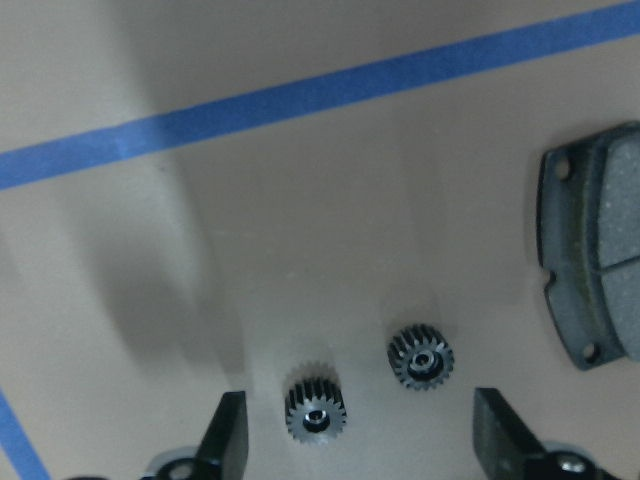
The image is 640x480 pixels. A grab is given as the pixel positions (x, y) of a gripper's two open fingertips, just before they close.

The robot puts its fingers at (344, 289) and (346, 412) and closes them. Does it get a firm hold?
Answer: No

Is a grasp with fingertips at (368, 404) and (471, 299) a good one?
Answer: Yes

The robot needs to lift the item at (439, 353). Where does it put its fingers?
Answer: [[364, 382], [469, 321]]

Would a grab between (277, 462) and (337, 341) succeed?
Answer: Yes

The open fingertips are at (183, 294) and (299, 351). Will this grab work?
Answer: No

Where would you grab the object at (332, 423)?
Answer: [[253, 419], [370, 395]]

